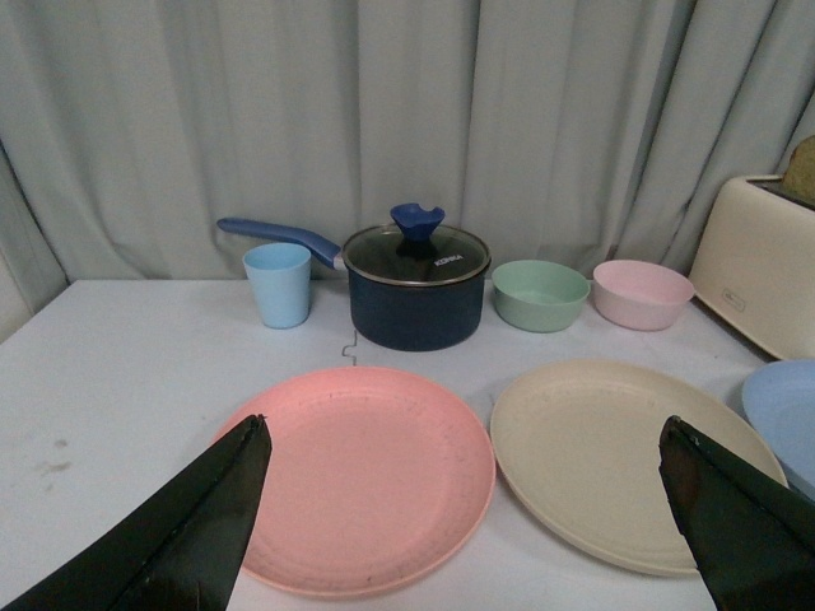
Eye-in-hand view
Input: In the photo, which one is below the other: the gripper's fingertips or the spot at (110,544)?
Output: In the photo, the spot at (110,544) is below the gripper's fingertips.
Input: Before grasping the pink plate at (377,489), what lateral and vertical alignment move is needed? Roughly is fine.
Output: 33 mm to the left and 254 mm down in the tool frame.
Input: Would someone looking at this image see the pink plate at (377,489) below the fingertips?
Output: Yes.
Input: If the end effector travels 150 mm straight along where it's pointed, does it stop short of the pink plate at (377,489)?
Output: Yes.
